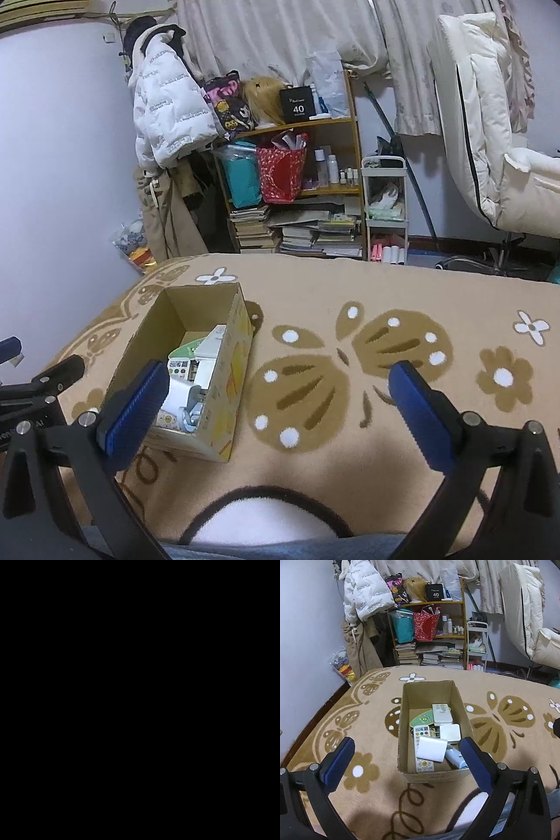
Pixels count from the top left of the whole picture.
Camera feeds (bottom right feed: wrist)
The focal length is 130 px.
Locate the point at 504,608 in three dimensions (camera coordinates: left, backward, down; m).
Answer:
(-0.778, -0.798, -0.811)

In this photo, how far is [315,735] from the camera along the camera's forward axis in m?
0.388

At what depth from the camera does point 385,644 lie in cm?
127.7

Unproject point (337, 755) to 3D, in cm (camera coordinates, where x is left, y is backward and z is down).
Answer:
(5.6, -7.2, 3.8)

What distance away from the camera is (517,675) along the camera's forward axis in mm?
1102

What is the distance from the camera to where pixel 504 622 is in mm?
912

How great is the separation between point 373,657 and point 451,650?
75.0 cm

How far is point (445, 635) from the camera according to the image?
1095 millimetres

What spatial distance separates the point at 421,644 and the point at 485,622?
0.652 meters

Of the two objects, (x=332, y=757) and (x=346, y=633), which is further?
(x=346, y=633)

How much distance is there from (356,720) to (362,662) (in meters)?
0.936

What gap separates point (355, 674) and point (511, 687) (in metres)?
1.278

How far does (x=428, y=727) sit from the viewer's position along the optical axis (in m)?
0.341

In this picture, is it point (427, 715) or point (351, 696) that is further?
point (351, 696)

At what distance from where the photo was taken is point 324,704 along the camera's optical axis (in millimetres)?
1077

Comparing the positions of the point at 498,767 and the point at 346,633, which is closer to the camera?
the point at 498,767

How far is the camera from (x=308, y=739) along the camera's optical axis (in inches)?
14.55
